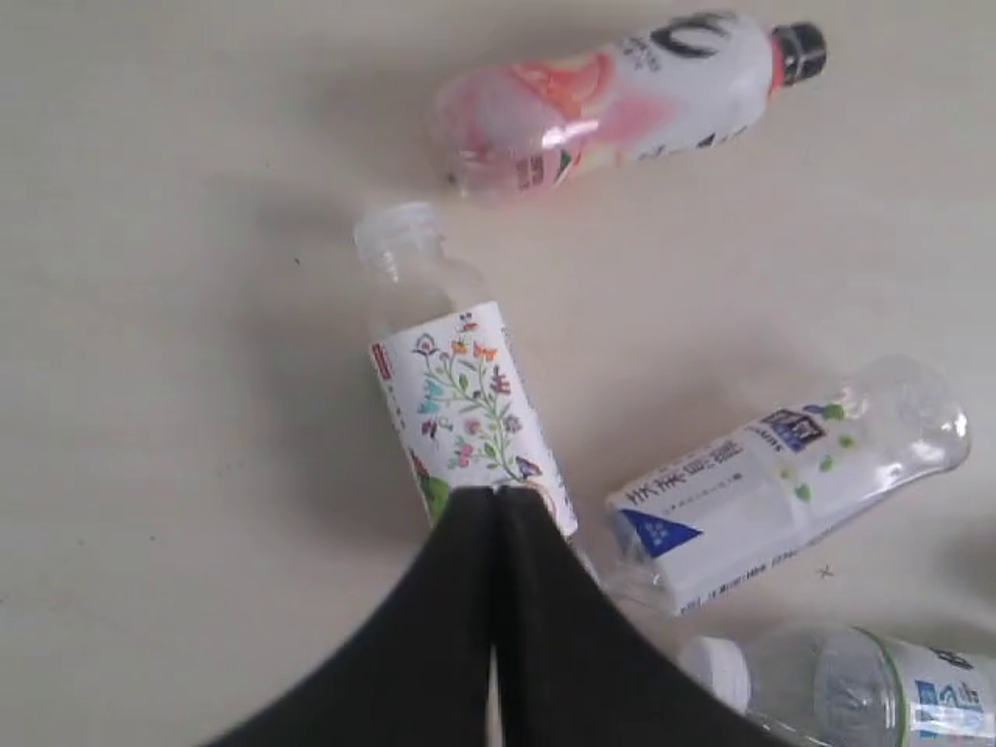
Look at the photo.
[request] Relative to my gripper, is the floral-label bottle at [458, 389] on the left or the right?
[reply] Left
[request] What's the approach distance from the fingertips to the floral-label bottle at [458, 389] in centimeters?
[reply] About 20.2 cm
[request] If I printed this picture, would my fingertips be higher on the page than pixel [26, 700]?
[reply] Yes
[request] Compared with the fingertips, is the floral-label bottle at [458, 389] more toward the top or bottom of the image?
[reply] Top
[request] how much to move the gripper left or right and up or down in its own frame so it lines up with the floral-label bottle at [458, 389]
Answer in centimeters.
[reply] 1.8 cm left, 6.5 cm down
